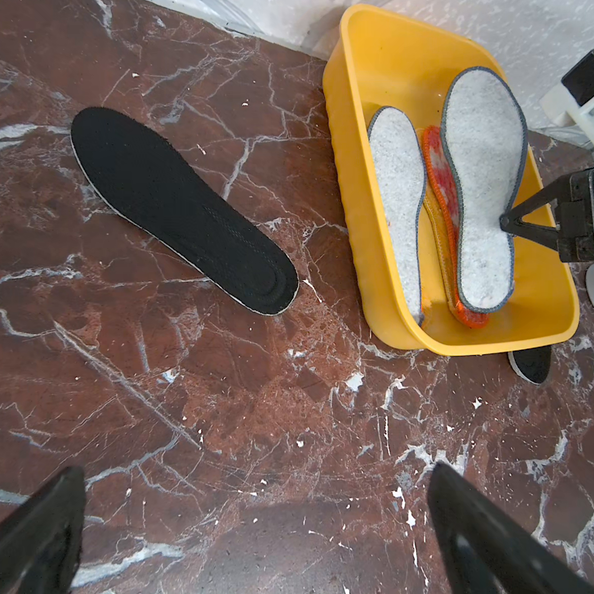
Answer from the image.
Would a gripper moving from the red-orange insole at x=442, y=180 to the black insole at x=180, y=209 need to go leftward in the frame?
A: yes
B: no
A: yes
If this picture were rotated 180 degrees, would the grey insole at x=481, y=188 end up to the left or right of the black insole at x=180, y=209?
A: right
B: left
B: left
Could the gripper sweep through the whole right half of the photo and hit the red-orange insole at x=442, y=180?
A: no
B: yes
B: yes
